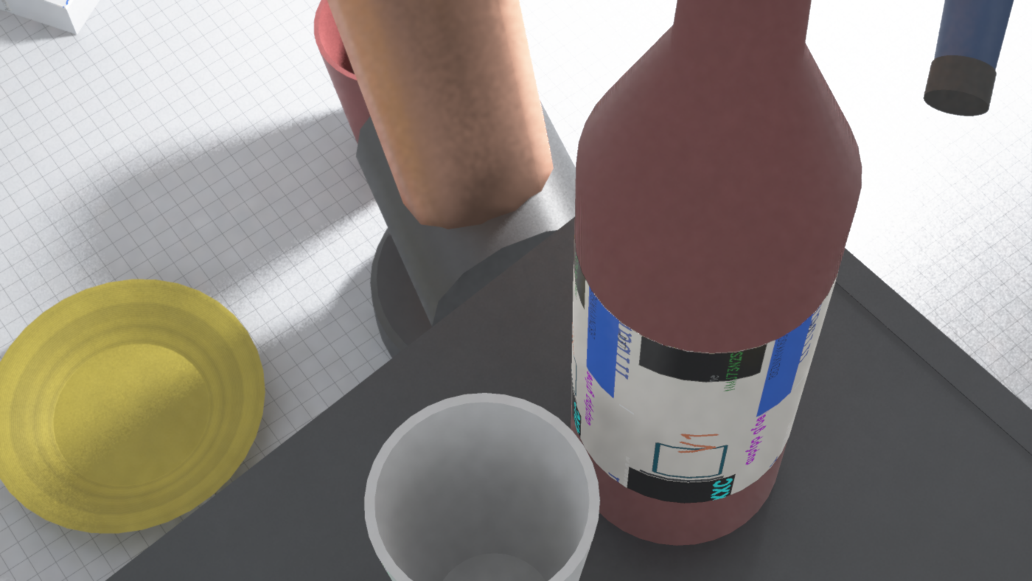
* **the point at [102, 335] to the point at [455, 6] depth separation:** 298 millimetres.
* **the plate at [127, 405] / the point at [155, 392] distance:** 17 millimetres.
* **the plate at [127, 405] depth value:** 955 millimetres.
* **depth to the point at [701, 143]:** 399 millimetres.
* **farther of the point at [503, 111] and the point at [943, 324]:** The point at [943, 324].
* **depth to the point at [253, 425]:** 930 millimetres.
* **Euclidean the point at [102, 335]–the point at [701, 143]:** 644 millimetres.
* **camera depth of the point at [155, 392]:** 959 millimetres.
